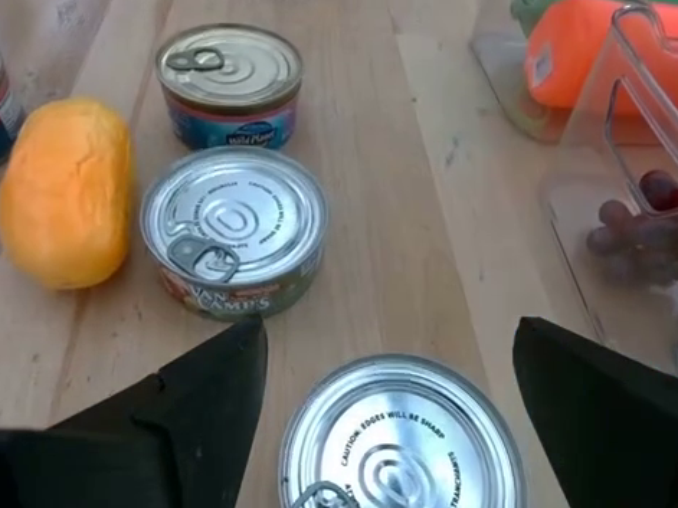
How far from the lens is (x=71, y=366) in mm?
201

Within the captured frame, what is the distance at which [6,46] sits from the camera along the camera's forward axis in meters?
0.332

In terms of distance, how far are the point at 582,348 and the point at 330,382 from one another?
10.7 cm

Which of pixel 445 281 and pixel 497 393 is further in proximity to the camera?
pixel 445 281

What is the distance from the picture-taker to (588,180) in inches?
10.42

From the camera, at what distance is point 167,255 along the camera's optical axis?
199mm

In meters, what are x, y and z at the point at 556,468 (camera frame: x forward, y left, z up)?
(0.087, -0.041, -0.041)

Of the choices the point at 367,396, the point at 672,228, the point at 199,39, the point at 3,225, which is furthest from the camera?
the point at 199,39

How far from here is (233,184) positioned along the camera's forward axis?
0.228m

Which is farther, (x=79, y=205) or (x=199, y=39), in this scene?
(x=199, y=39)

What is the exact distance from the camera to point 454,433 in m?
0.166

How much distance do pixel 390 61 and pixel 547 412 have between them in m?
0.338

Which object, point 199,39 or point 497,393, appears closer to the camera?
point 497,393

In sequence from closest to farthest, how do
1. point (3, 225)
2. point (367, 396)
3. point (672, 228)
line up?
point (367, 396) < point (3, 225) < point (672, 228)

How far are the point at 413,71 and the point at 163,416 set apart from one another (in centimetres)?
35.8

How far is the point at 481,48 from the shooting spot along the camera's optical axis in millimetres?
389

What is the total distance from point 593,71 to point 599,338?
14.1 centimetres

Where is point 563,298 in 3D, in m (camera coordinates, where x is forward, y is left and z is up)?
(0.252, -0.122, -0.024)

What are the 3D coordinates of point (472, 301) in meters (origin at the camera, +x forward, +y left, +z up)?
(0.244, -0.070, -0.025)

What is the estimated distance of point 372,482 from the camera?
0.504ft

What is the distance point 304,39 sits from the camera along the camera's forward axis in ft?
1.239

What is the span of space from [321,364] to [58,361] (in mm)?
114

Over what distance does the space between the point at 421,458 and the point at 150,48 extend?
1.102 ft
